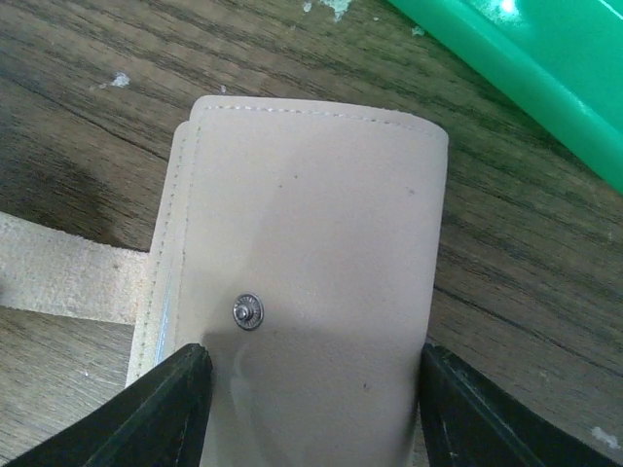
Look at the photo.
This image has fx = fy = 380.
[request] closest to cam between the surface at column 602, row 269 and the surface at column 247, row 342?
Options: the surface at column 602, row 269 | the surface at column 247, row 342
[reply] the surface at column 247, row 342
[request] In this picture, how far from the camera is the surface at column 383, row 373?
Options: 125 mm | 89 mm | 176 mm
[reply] 89 mm
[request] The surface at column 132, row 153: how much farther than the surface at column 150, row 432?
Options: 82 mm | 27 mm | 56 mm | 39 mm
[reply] 56 mm
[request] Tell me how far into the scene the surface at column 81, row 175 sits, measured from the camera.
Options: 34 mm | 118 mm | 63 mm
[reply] 118 mm
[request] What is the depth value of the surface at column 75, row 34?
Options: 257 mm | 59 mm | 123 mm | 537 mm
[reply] 123 mm
